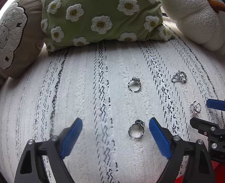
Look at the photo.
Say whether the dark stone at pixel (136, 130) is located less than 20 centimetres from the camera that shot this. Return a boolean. true
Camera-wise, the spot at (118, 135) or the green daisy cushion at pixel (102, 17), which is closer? the spot at (118, 135)
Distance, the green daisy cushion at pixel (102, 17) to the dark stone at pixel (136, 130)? 22.1 centimetres
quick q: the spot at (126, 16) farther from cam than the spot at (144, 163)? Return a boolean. true
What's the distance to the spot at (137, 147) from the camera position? 11.0 centimetres
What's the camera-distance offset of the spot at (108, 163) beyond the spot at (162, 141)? 3.2 centimetres
